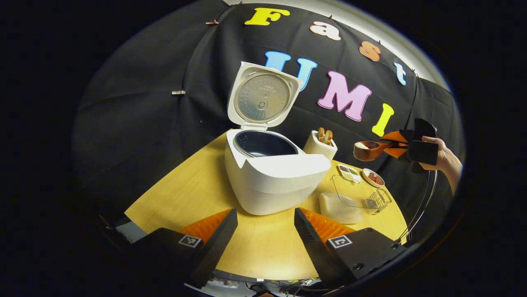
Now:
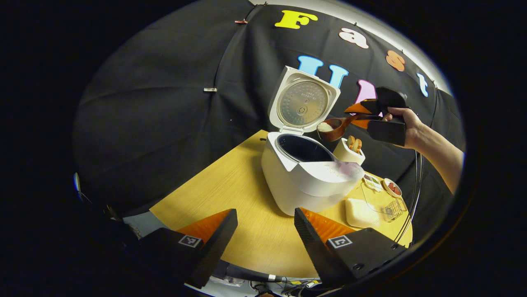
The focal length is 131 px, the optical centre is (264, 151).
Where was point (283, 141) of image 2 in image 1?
[245, 138]
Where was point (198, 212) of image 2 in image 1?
[164, 213]
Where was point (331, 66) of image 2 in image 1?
[299, 59]
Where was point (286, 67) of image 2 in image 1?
[241, 63]
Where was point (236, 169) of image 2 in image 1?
[200, 170]
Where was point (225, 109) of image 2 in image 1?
[194, 111]
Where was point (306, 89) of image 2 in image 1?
[263, 82]
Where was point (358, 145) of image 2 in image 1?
[329, 136]
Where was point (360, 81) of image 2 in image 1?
[330, 72]
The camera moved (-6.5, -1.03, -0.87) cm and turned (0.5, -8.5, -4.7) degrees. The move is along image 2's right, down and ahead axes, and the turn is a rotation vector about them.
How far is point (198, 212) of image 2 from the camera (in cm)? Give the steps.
Same point in image 1: (164, 213)
Lens distortion: too large to triangulate
Depth by eye ≈ 26.6 cm
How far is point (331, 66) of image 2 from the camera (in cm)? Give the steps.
Same point in image 1: (299, 59)
Lens distortion: too large to triangulate
Depth by eye ≈ 57.6 cm
